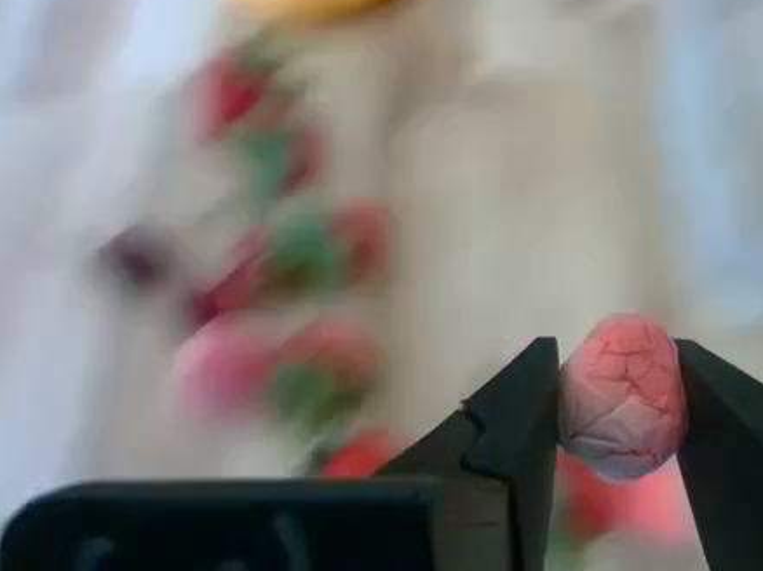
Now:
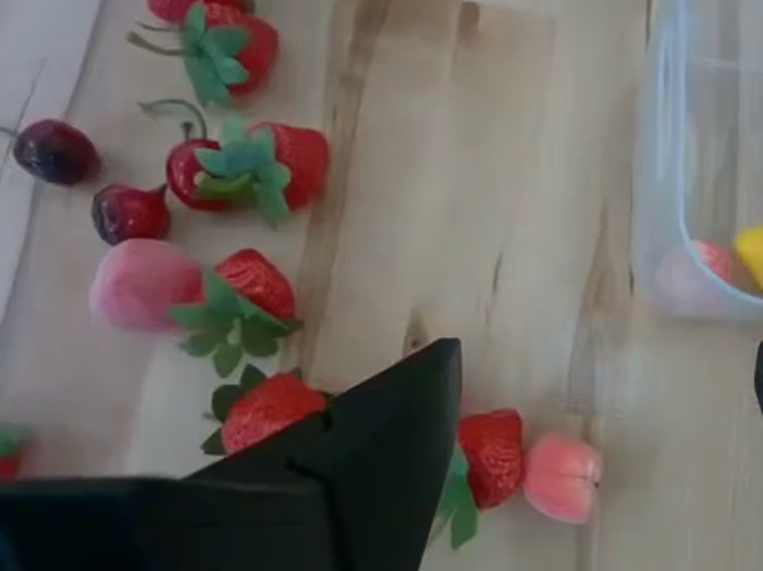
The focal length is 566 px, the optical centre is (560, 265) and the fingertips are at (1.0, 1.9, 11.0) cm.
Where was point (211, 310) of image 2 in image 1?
[290, 378]
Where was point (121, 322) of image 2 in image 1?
[202, 405]
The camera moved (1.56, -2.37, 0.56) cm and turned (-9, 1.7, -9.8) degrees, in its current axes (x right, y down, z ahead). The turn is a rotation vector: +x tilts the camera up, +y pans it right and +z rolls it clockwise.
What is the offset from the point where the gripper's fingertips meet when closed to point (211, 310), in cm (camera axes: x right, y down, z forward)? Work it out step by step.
Same point in image 1: (290, 378)
Lens distortion: small
Without the rotation = (290, 378) rotated by (9, -1.7, 9.8) degrees = (265, 240)
Disparity in y = 240 - 310 = -70 px
Pixels from centre = 240 - 265 = -25 px
Depth = (focal length * move down - pixels from centre * move ahead) / disparity = (566 * (-2.37) - (-25) * 0.56) / (-70) = (-1341.42 - (-14)) / (-70) = -1327.42 / (-70) = 19.0 cm
Right of the camera = (x - centre x) * depth / focal length = (211 - 560) * 19.0 / 566 = -11.7 cm
Down from the camera = (y - centre y) * depth / focal length = (310 - 265) * 19.0 / 566 = 1.5 cm
Offset = (right, down, depth) - fingertips = (-11.7, 1.5, 19.0) - (1.0, 1.9, 11.0) = (-12.7, -0.4, 8.0) cm
Would closing now pinch that exact spot? no
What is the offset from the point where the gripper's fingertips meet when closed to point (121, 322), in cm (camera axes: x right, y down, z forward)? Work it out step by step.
Same point in image 1: (202, 405)
Lens distortion: small
Without the rotation = (202, 405) rotated by (9, -1.7, 9.8) degrees = (174, 252)
Disparity in y = 252 - 322 = -70 px
Pixels from centre = 252 - 265 = -13 px
Depth = (focal length * move down - pixels from centre * move ahead) / disparity = (566 * (-2.37) - (-13) * 0.56) / (-70) = (-1341.42 - (-7.28)) / (-70) = -1334.14 / (-70) = 19.1 cm
Right of the camera ≈ -15.1 cm
Down from the camera ≈ 2.0 cm
Offset = (right, down, depth) - fingertips = (-15.1, 2.0, 19.1) - (1.0, 1.9, 11.0) = (-16.1, 0.1, 8.1) cm
Would closing now pinch that exact spot? no
